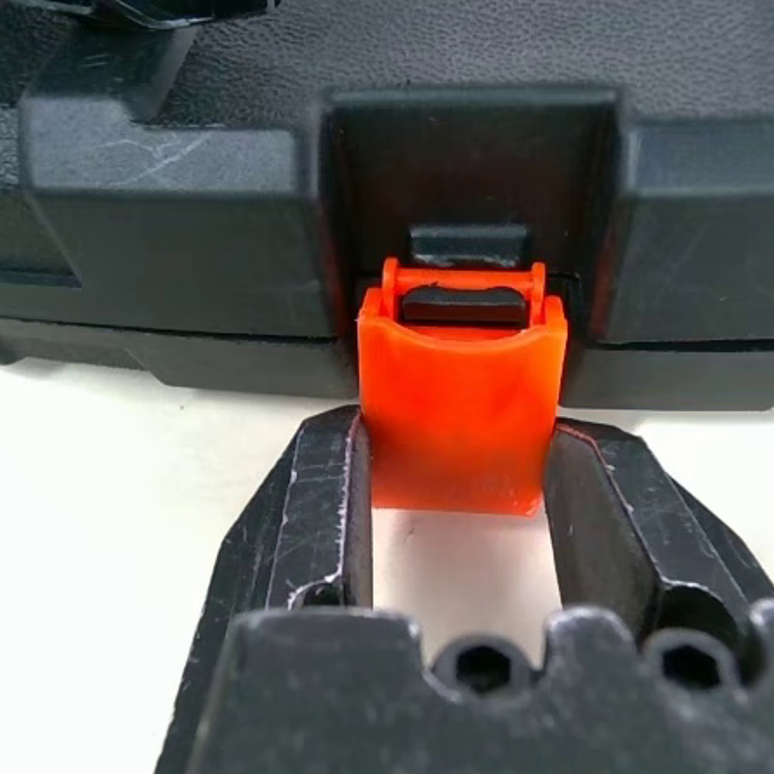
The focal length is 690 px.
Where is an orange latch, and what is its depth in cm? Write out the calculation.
Pixel: (459, 406)
Edge pixels: (359, 382), (562, 392)
Size in the image = sqrt((562 - 359)^2 + (392 - 382)^2) = 203 px
Physical size ≈ 2.7 cm
Distance from the camera = focal length * physical size / size in the image = 690 * 2.7 / 203 = 9.2 cm
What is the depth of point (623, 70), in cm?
7.8
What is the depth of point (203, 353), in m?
0.11
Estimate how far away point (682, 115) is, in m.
0.07
